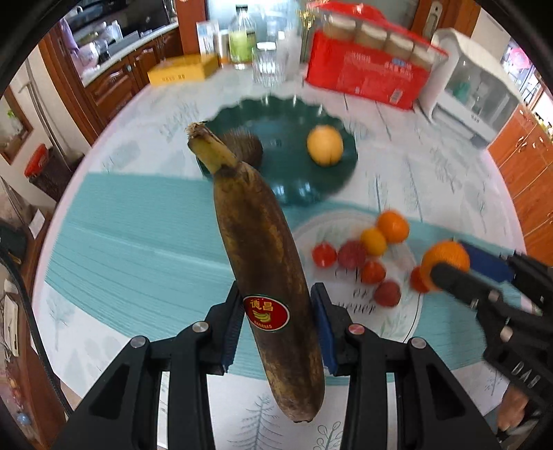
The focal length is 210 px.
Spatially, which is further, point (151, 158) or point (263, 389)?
point (151, 158)

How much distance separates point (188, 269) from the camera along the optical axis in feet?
0.751

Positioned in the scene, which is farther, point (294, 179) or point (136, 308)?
point (294, 179)

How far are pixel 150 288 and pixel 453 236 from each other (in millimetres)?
454

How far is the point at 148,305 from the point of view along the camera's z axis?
0.682 ft

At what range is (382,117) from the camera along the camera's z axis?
0.375 m

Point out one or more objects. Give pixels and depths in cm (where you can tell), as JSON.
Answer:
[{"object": "mandarin", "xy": [448, 257], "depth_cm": 10.4}, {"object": "red package", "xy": [366, 73], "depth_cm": 32.8}, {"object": "white appliance", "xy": [473, 96]}, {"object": "brown overripe banana", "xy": [262, 263], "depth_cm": 9.3}, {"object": "dark green wavy plate", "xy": [293, 173], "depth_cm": 28.2}, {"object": "yellow fruit", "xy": [324, 145], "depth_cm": 26.0}]

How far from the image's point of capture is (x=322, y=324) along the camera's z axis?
8.7 cm

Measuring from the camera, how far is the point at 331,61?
319 mm

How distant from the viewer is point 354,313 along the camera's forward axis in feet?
0.713

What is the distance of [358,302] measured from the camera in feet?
0.731

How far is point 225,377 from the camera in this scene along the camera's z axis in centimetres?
18.4

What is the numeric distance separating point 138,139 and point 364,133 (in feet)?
1.413

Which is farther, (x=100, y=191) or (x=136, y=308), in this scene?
(x=100, y=191)

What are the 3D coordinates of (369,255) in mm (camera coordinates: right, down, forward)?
(111, 25, 233)

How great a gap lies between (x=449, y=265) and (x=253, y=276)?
4.54 inches

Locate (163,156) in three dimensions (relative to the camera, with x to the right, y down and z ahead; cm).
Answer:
(-18.4, -12.8, 29.7)

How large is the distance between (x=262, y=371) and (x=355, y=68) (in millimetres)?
543
